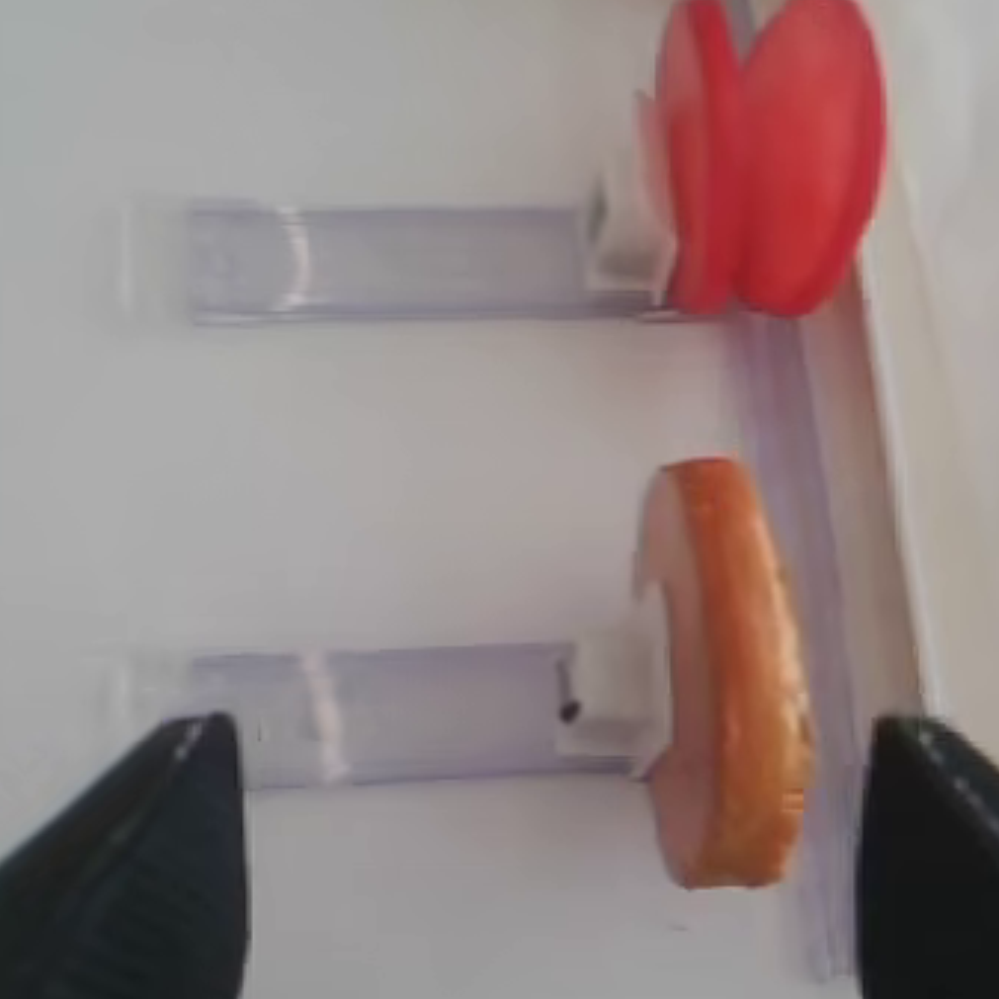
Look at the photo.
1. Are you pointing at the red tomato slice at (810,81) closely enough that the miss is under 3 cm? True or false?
false
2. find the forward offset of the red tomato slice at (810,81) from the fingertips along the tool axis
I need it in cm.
26.2
